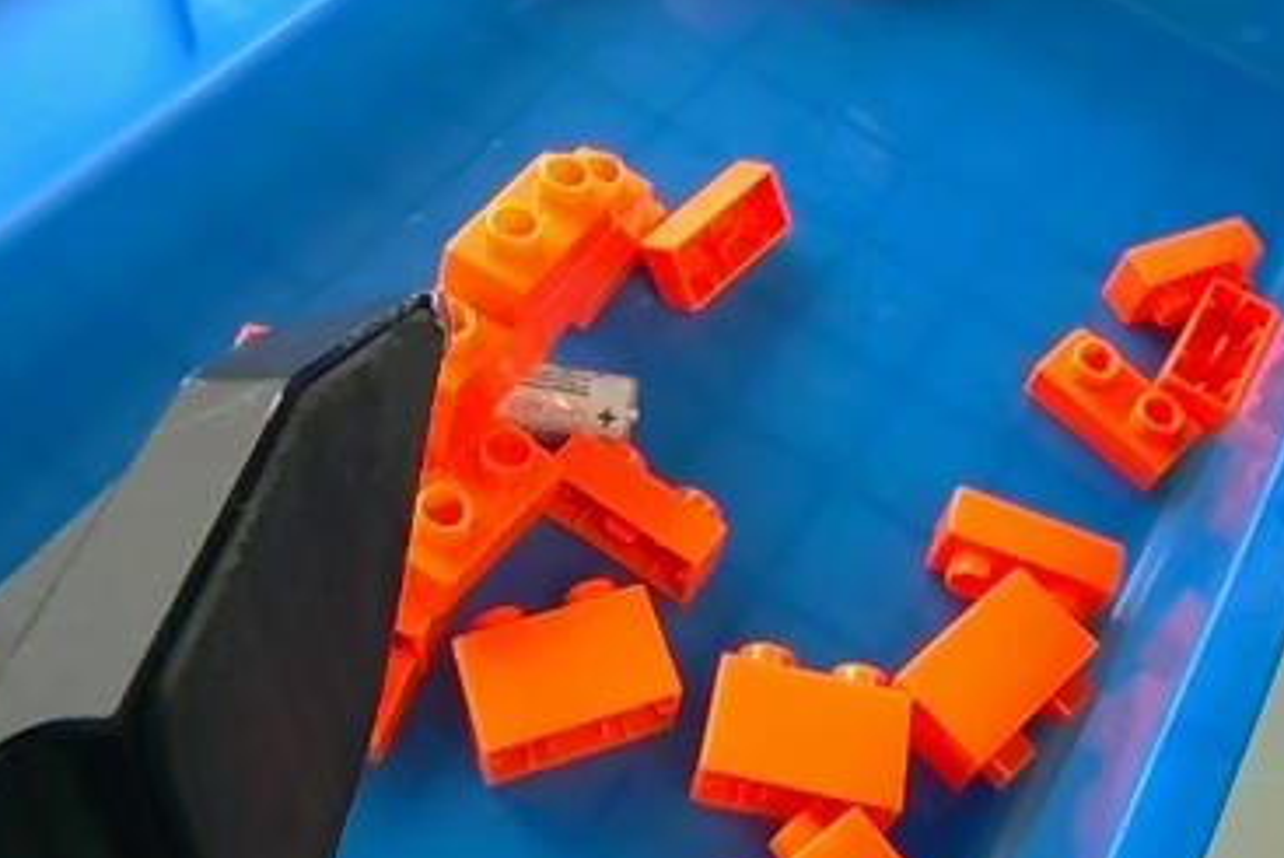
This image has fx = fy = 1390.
Quick one: is the orange toy bricks at 806,733 under 5 centimetres wide? (Y/N) -> Y
Please estimate the real-world length of the orange toy bricks at 806,733, taking its longest visible dimension. Answer in cm. -> close to 2.9 centimetres
